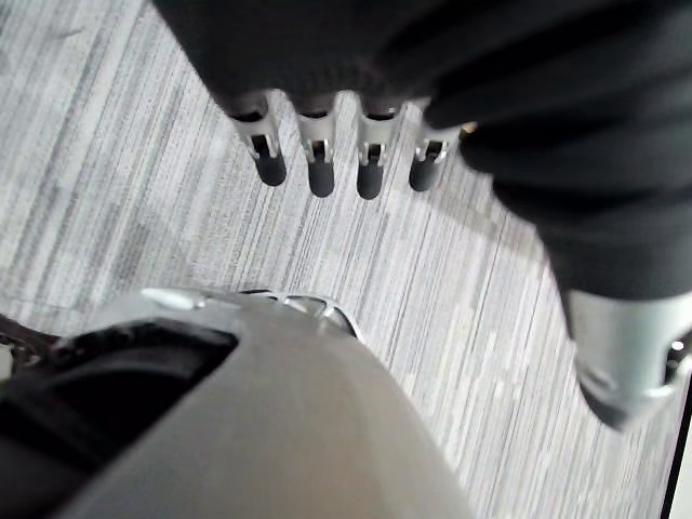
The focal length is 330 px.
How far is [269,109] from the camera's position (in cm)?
11.4

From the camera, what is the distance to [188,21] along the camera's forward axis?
6.4 cm

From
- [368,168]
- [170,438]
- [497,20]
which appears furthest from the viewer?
[368,168]

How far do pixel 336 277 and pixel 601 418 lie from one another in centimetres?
50.8

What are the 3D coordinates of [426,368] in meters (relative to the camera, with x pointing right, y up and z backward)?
(0.153, -0.211, -0.701)

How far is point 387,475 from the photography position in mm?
125

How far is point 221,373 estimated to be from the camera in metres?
0.12

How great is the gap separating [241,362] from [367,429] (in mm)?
58

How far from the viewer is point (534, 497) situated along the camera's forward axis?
0.87 m

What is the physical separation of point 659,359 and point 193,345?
14.9 centimetres

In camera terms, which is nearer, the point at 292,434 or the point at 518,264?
the point at 292,434

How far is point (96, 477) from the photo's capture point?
0.285ft

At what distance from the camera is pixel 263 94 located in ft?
0.30

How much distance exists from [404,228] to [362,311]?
7.64 inches

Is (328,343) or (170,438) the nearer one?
(170,438)

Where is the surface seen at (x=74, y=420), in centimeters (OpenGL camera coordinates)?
(-7.1, -3.8, -8.2)

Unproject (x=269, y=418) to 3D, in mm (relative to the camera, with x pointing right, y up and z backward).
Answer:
(-28, -49, -108)

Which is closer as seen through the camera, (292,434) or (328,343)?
(292,434)

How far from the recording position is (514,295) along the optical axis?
820 millimetres

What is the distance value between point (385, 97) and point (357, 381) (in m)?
0.13

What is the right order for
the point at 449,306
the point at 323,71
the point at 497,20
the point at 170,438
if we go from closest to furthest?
the point at 497,20
the point at 323,71
the point at 170,438
the point at 449,306

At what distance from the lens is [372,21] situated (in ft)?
0.20

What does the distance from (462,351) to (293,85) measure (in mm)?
758
